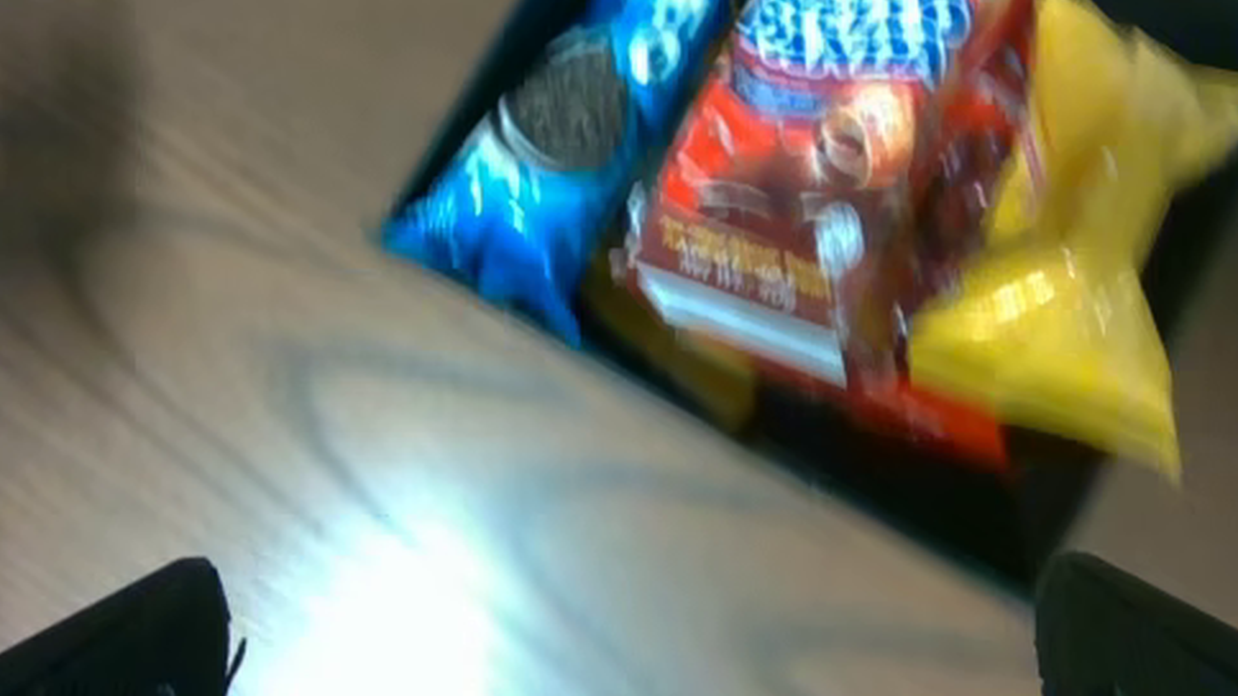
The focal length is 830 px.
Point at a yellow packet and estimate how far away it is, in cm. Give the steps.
Location: (1039, 346)
Opposite edges: (1035, 427), (1177, 60)
Span in the image = √((1177 - 1035)² + (427 - 60)²) = 394 px
Physical span ≈ 9.2 cm
Distance = focal length × physical span / span in the image = 830 × 9.2 / 394 = 19.4 cm
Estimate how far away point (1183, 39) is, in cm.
24.4
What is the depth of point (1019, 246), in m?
0.197
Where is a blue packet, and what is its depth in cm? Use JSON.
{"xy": [505, 226], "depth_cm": 20.8}
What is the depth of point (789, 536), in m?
0.281
